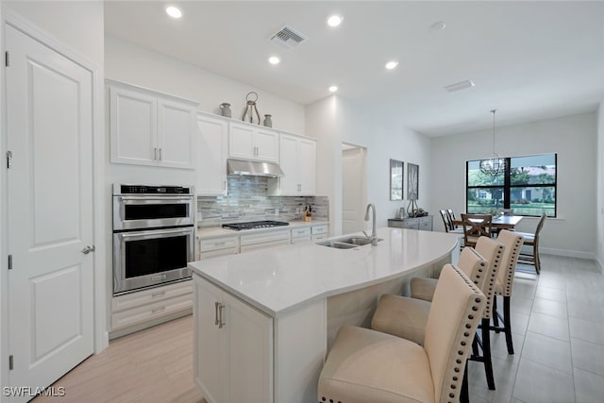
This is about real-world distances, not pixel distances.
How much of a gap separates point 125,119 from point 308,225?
2.68 metres

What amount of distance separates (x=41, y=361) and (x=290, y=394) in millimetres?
1854

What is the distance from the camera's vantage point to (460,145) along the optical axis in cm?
681

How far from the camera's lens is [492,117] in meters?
5.47

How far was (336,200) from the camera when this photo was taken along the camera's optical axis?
4.34 meters

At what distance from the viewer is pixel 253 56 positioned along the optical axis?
3.14m

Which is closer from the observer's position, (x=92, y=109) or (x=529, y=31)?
(x=92, y=109)

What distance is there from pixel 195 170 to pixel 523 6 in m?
3.57

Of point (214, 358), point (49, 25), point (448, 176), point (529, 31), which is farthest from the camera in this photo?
point (448, 176)

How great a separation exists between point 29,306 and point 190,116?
2.10 m

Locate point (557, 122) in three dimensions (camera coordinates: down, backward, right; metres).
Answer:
(-1.72, -5.50, 5.54)

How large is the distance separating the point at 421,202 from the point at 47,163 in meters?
7.23

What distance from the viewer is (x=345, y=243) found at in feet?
7.98

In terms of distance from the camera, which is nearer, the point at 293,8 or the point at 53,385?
the point at 53,385

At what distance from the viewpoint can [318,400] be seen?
3.61 ft

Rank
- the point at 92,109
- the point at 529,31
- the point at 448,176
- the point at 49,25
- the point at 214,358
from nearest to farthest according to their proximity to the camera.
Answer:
the point at 214,358, the point at 49,25, the point at 92,109, the point at 529,31, the point at 448,176

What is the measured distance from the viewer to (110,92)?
2.33 metres

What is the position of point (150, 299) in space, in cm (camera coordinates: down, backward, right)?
(98, -252, -150)

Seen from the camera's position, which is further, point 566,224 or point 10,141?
point 566,224

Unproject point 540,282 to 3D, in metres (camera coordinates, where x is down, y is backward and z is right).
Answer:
(1.22, -3.81, 3.58)

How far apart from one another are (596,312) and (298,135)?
14.1 feet

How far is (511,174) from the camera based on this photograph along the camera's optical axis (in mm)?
6121

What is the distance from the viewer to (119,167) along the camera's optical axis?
93.3 inches
